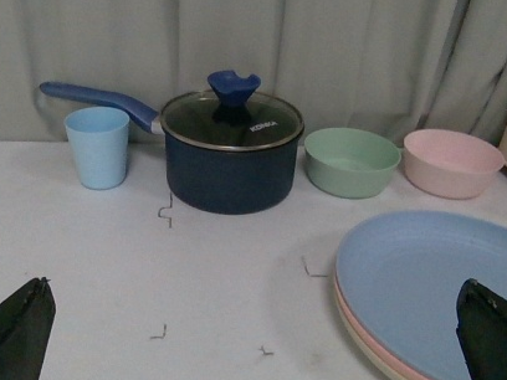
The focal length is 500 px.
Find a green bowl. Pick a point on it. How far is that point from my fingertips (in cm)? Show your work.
Where the fingertips would meet: at (243, 283), depth ≈ 10.2 cm
Green bowl: at (339, 170), depth ≈ 58.6 cm
Ahead = object depth − fingertip depth = 58.6 − 10.2 = 48.4 cm
Right of the fingertips ≈ 15.7 cm
Down from the fingertips ≈ -3.1 cm
Total distance = √(ahead² + right² + down²) = √(48.4² + 15.7² + (-3.1)²) = 51.0 cm
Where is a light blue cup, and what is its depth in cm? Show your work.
Pixel: (96, 128)
Edges: (96, 107), (96, 189)
Size in the image = 189 − 107 = 82 px
Physical size ≈ 10.2 cm
Depth = focal length × physical size ÷ size in the image = 500 × 10.2 ÷ 82 = 62.2 cm
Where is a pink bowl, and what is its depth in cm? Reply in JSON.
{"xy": [461, 153], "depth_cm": 66.8}
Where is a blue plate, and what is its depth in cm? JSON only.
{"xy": [405, 263], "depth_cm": 48.0}
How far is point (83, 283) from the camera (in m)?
0.472
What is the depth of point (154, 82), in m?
0.644
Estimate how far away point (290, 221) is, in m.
0.568
